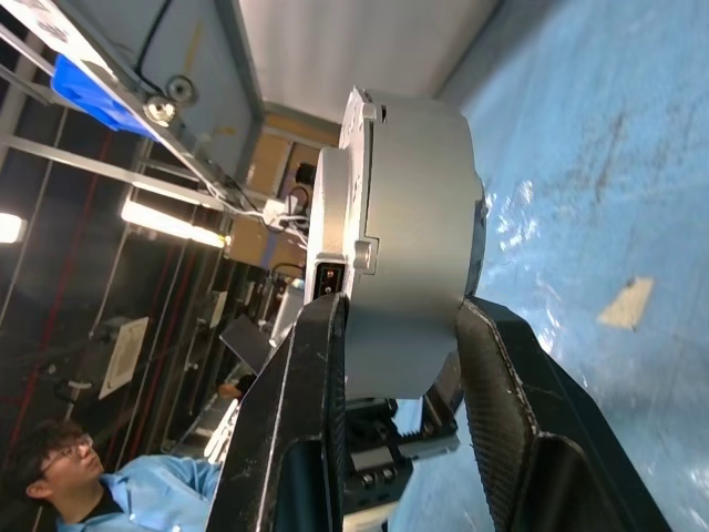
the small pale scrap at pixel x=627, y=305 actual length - 1.0 in.
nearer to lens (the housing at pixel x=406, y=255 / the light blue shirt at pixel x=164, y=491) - The housing.
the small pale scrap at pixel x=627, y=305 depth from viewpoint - 8.0 in.
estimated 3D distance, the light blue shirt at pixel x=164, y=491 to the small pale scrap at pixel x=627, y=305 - 48.3 in.
